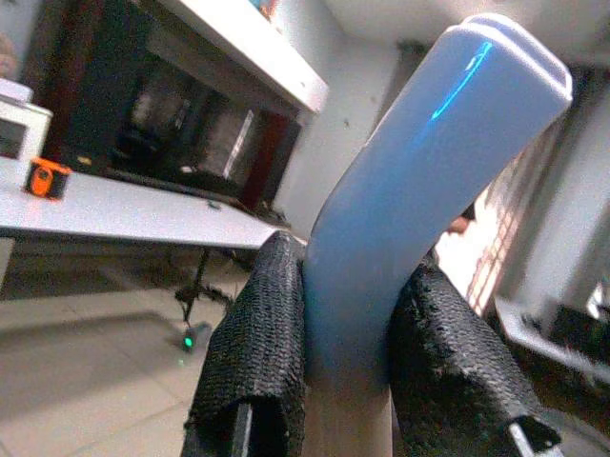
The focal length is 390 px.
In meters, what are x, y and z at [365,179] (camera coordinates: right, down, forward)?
(0.011, -0.009, 0.073)

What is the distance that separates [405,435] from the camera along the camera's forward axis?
0.070 m

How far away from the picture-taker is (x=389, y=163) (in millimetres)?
70

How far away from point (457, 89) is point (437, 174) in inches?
0.59

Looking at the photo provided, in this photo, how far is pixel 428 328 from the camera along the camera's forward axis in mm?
63

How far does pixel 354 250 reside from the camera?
72 mm

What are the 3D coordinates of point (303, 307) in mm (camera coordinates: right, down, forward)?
(0, 16, 75)

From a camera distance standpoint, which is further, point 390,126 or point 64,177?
point 64,177

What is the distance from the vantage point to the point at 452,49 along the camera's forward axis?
2.76 inches

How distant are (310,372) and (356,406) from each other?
1.2 cm

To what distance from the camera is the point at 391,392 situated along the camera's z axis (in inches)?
3.02

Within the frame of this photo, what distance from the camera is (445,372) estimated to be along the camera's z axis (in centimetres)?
5.7

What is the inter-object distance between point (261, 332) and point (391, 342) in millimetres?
28

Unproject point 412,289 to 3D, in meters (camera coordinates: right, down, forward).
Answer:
(0.021, 0.013, 0.074)

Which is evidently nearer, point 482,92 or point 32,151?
point 482,92

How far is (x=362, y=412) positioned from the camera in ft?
0.261

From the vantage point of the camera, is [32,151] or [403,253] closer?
[403,253]

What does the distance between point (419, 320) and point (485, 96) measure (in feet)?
0.132

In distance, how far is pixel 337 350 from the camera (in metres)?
0.076
